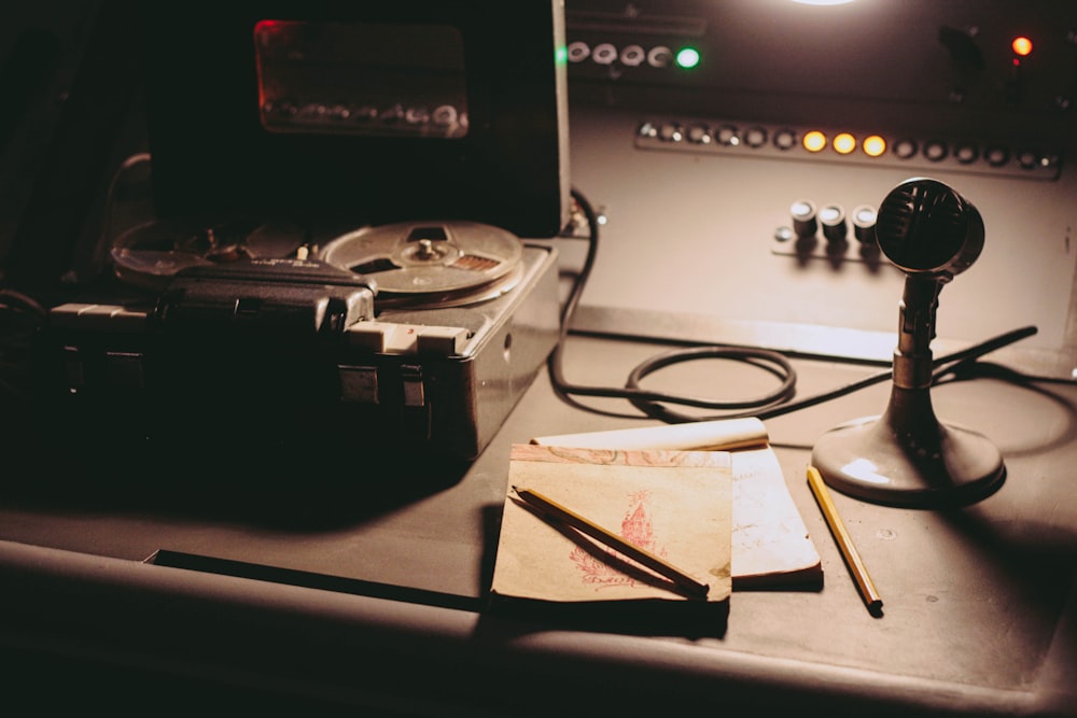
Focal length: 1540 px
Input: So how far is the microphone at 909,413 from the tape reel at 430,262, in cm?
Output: 40.7
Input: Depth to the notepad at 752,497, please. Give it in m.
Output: 1.106
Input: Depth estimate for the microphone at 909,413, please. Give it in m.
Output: 1.142
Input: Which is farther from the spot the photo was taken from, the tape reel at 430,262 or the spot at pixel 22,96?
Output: spot at pixel 22,96
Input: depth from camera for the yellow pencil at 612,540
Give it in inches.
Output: 40.2
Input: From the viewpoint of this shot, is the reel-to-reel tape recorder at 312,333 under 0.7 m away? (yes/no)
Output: no
